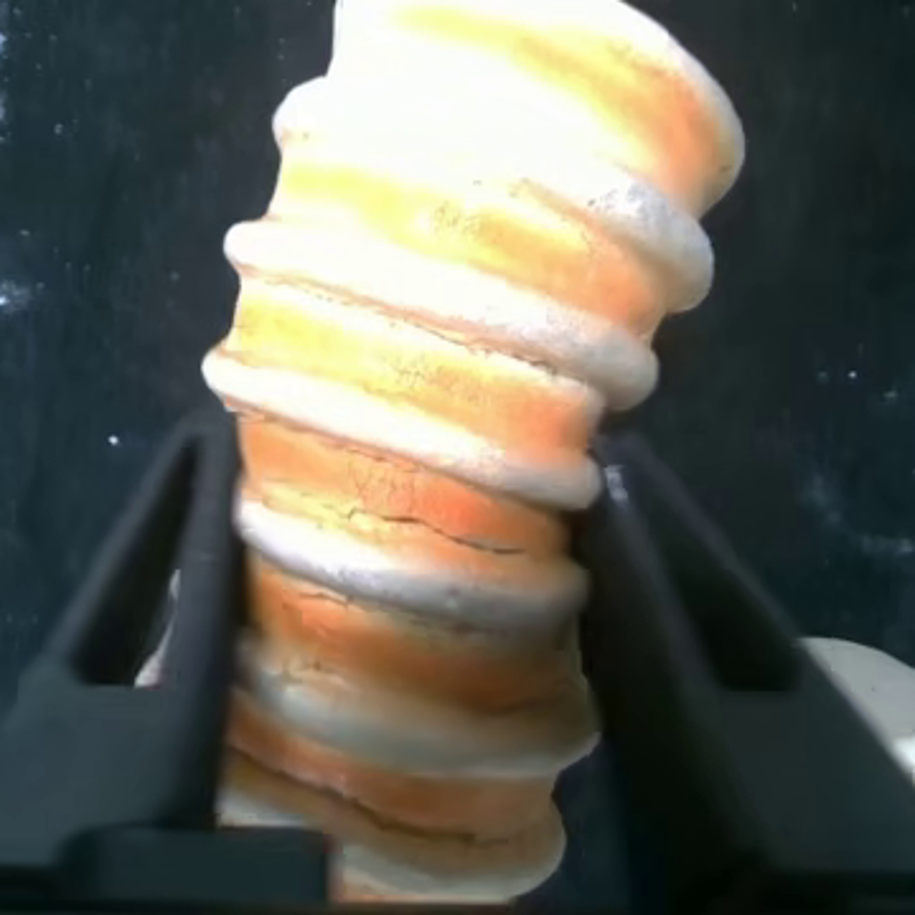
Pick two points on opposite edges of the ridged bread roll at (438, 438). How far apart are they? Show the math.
Actual size ≈ 5.5 cm
Opposite edges: (206, 381), (603, 479)
Apparent size = √((603 − 206)² + (479 − 381)²) = 409 px
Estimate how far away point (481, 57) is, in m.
0.10
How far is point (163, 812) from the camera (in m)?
0.07
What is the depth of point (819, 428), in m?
0.13
